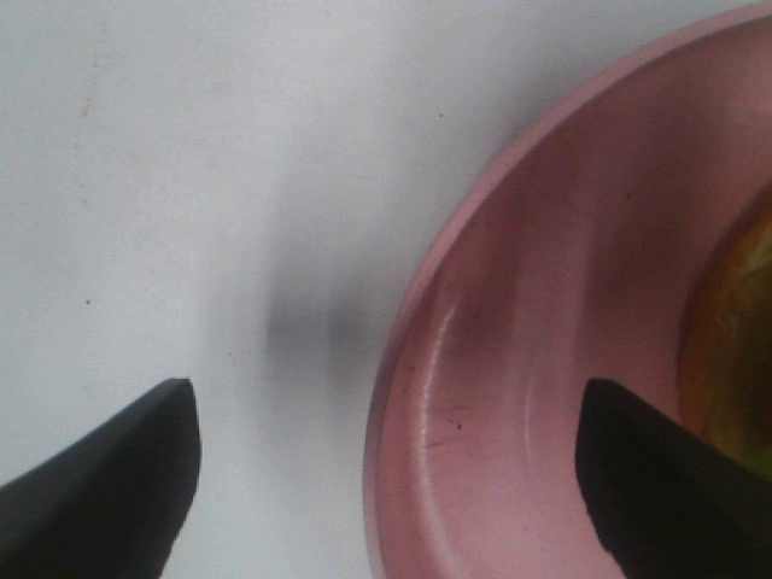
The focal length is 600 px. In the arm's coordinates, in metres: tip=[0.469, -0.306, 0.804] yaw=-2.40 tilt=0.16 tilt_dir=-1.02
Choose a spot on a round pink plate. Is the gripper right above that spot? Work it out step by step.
Round pink plate: pixel (543, 363)
Going straight down, the gripper lands at: (378, 353)
Error right in the image ≈ 0.043 m
Error up in the image ≈ -0.002 m
Image right, in the arm's axes = (cos(yaw), sin(yaw)) = (cos(-2.40), sin(-2.40)) = (-0.737, -0.675)
Image up, in the arm's axes = (-sin(yaw), cos(yaw)) = (0.675, -0.737)
Move = error right * image right + error up * image up = 0.043 * (-0.737, -0.675) + (-0.002) * (0.675, -0.737) = (-0.033, -0.028) m
Goal = tip + move = (0.469, -0.306) + (-0.033, -0.028) = (0.436, -0.334) m
Length of the move = sqrt((-0.033)^2 + (-0.028)^2) = 0.043 m
Lined up (within 0.02 m)? 0.043 >= 0.02, so no
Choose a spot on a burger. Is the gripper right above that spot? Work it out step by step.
Burger: pixel (738, 339)
Going straight down, the gripper lands at: (378, 353)
Error right in the image ≈ 0.087 m
Error up in the image ≈ 0.008 m
Image right, in the arm's axes = (cos(yaw), sin(yaw)) = (cos(-2.40), sin(-2.40)) = (-0.737, -0.675)
Image up, in the arm's axes = (-sin(yaw), cos(yaw)) = (0.675, -0.737)
Move = error right * image right + error up * image up = 0.087 * (-0.737, -0.675) + 0.008 * (0.675, -0.737) = (-0.059, -0.065) m
Goal = tip + move = (0.469, -0.306) + (-0.059, -0.065) = (0.410, -0.371) m
Length of the move = sqrt((-0.059)^2 + (-0.065)^2) = 0.088 m
Lined up (within 0.02 m)? 0.088 >= 0.02, so no
